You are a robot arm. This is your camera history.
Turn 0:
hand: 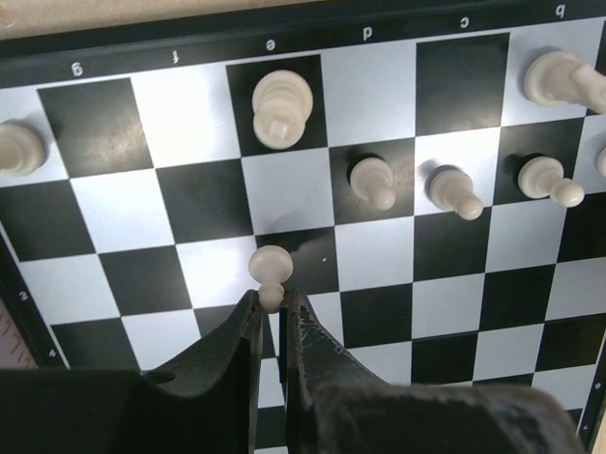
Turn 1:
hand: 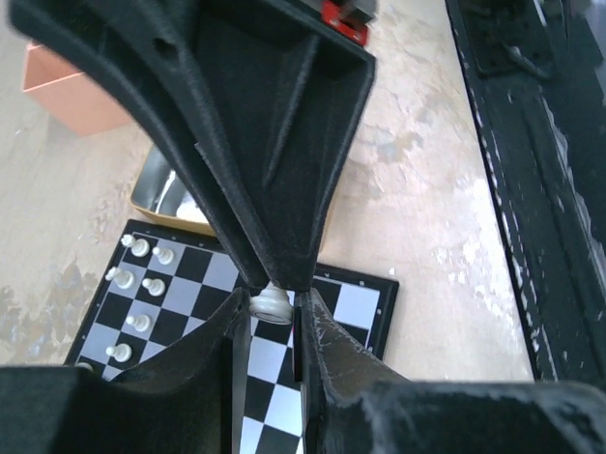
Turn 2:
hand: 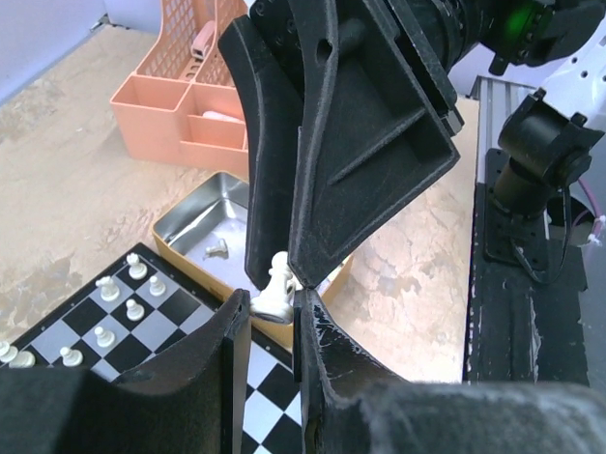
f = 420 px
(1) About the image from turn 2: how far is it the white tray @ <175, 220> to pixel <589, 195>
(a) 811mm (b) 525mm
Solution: b
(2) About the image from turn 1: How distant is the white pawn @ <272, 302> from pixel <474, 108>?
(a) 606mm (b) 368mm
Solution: b
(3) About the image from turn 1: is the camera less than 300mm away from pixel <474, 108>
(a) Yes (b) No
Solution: b
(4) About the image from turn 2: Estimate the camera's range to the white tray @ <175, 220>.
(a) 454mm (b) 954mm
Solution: a
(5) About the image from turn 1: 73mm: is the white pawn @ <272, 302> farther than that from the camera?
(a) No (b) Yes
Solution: b
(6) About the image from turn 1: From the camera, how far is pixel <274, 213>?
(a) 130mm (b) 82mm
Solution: a
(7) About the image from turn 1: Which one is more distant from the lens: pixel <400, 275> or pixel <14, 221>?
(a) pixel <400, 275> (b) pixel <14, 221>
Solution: b
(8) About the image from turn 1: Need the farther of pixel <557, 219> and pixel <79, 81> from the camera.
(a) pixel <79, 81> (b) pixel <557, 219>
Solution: a
